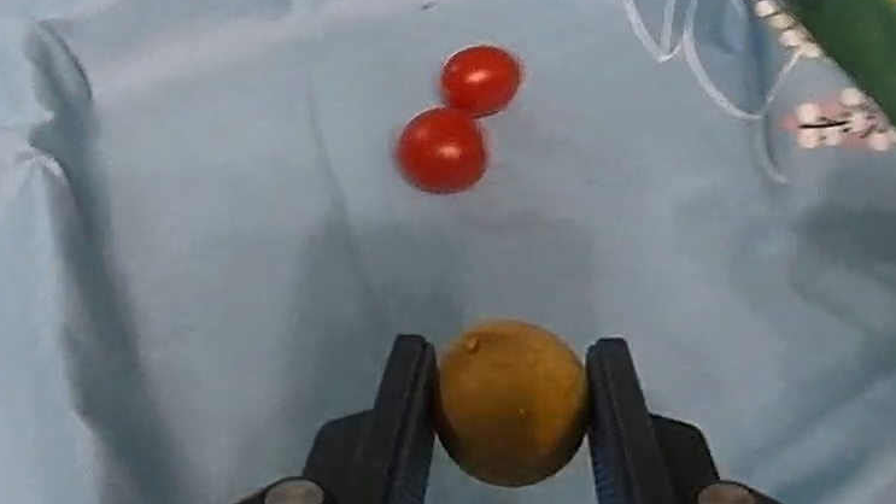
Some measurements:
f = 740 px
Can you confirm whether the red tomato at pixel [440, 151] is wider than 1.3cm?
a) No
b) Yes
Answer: b)
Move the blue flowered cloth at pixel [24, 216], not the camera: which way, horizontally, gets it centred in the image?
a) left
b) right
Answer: b)
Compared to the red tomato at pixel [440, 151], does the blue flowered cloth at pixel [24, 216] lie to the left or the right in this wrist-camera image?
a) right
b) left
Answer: b)
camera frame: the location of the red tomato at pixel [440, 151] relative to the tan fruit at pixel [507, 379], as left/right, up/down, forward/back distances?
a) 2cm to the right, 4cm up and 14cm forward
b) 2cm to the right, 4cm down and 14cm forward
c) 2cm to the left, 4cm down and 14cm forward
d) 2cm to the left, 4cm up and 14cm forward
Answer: d)
